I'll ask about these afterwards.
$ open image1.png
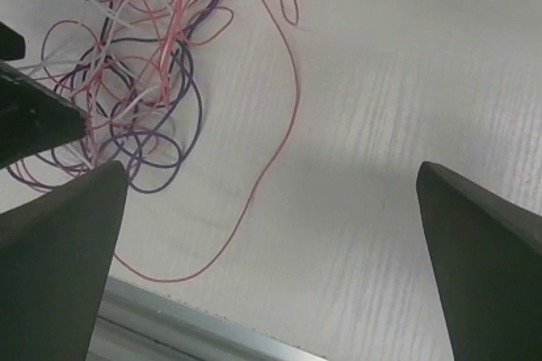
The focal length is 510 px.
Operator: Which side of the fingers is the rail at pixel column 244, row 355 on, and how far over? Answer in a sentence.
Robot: The left-right offset of the rail at pixel column 244, row 355 with respect to the end effector is 16 mm left.
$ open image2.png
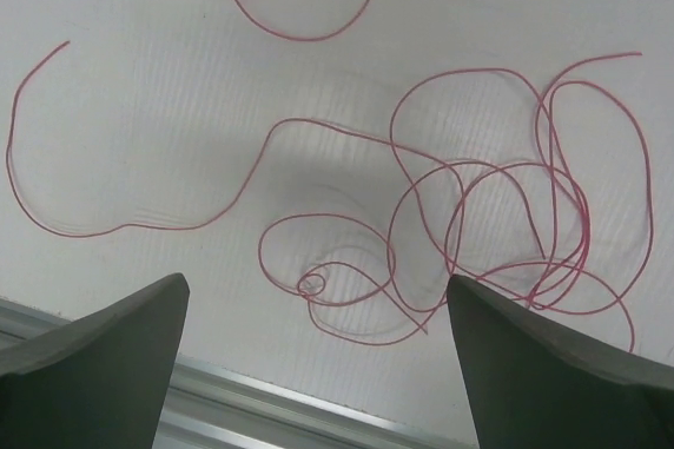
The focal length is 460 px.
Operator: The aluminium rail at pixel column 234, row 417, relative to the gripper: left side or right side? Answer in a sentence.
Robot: To line up with the aluminium rail at pixel column 234, row 417, the gripper must shift left.
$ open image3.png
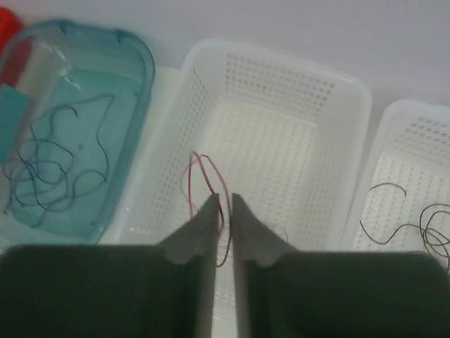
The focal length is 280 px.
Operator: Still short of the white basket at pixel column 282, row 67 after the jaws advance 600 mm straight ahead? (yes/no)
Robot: No
